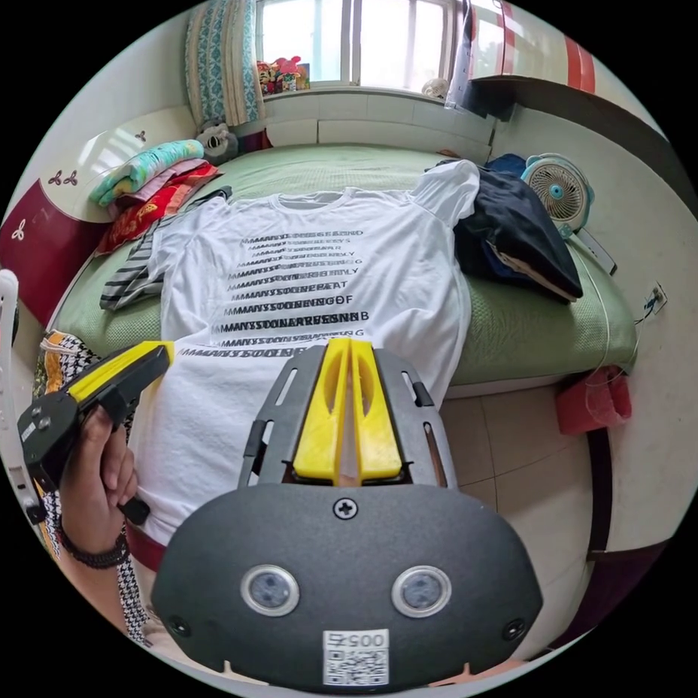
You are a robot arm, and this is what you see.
With the shirt at <306, 276> as zero, what's the depth of the point at <512, 475>? No need to be exact. Write numbers in words.
Answer:
Two hundred forty-one millimetres
Say the depth of the dark garment at <517, 231>. No need to be exact. Write numbers in words.
Answer:
Two hundred eight millimetres
Now find how far the dark garment at <517, 231> is from the point at <447, 177>. No need to be exact. Write numbers in words.
Answer:
Two hundred nineteen millimetres
Based on this photo, what's the distance between the point at <485, 494> and the shirt at <306, 276>? No need to be exact. Write numbers in words.
Answer:
Eight hundred seventy-one millimetres
From this vantage point, how far off is the point at <447, 177>? No need to be exact. Write numbers in words.
Answer:
Three hundred sixteen millimetres
What's the length of the vector from the point at <493, 371> to the point at <361, 314>? No need to be exact. Write numbers in words.
Answer:
Two hundred forty-seven millimetres
Looking at this photo, what's the depth of the point at <485, 494>? No need to be exact. Write numbers in words.
Answer:
Five hundred forty-six millimetres
